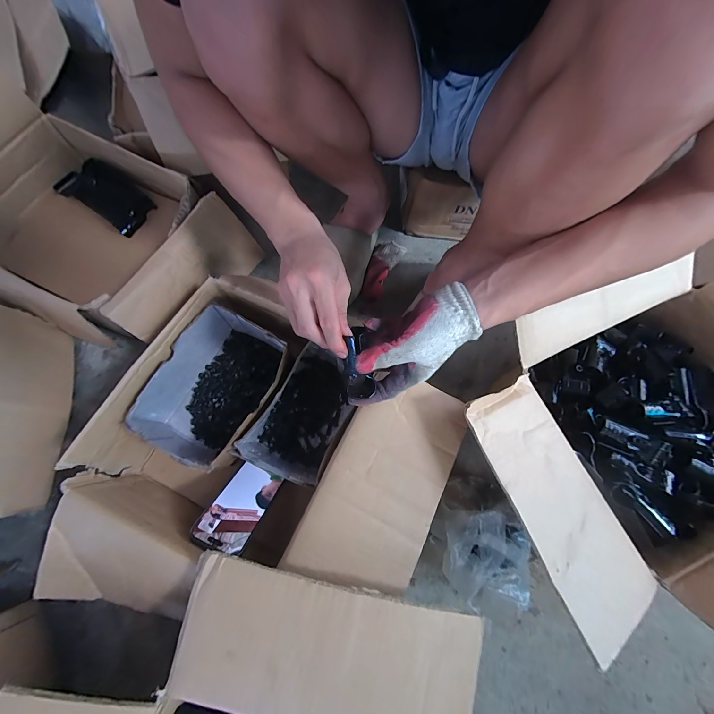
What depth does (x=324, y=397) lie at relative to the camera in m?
0.53

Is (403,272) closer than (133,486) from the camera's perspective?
No

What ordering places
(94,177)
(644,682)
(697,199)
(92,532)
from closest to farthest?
1. (697,199)
2. (92,532)
3. (644,682)
4. (94,177)

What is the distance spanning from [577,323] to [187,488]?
625 mm

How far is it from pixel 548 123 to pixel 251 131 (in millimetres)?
295

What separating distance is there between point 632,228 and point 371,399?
292 millimetres

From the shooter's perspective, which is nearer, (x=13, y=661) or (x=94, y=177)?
(x=13, y=661)

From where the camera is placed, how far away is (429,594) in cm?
45.5

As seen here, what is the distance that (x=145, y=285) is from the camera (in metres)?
0.46

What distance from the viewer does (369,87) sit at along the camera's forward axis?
1.041 ft

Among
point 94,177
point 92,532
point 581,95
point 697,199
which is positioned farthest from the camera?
point 94,177

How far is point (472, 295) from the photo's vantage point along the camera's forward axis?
1.024ft

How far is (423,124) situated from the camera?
413 millimetres

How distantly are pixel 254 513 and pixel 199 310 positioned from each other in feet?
0.99

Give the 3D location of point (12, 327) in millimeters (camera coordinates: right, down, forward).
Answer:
(-530, -45, 468)

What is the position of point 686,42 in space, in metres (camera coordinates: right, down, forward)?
(0.171, -0.164, 0.159)

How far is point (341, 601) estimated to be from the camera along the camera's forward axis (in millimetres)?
303

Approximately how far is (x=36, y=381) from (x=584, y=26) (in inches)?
30.63

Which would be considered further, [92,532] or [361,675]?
[92,532]

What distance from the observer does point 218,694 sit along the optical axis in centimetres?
29.1

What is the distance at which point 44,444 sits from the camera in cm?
49.8

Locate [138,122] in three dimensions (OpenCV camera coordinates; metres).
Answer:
(-0.419, -0.449, 0.584)

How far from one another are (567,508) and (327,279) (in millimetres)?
359
